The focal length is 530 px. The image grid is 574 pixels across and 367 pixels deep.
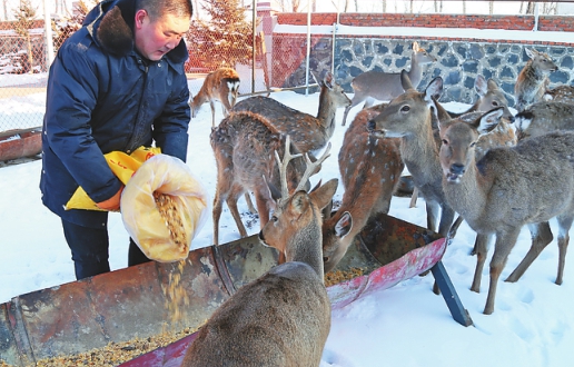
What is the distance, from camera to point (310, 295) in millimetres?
2461

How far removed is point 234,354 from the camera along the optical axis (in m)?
1.89

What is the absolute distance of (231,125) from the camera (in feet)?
16.5

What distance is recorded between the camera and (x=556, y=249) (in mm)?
5167

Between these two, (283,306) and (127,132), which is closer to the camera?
(283,306)

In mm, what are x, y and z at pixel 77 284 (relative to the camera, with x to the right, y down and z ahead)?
(-1161, 557, 2955)

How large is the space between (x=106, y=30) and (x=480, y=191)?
2.89m

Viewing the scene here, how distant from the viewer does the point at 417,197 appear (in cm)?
642

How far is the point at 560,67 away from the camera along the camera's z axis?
11.8 metres

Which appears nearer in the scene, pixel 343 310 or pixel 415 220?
pixel 343 310

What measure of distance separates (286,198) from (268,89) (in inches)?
381

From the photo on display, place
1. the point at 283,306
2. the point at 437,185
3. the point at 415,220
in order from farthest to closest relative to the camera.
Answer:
1. the point at 415,220
2. the point at 437,185
3. the point at 283,306

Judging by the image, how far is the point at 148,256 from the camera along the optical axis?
282 cm

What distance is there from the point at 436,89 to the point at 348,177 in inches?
49.7

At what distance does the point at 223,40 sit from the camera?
1284 cm

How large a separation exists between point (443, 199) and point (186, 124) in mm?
2329

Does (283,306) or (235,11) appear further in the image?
(235,11)

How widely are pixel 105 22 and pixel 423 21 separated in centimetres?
1244

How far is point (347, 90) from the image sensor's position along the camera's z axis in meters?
15.0

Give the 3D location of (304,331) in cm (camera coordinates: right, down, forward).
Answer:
(7, 63, 224)

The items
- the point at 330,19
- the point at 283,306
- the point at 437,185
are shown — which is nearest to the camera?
the point at 283,306

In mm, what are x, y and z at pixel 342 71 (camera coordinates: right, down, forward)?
(1539, -3122, 14671)

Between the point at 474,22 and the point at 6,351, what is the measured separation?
1307 cm
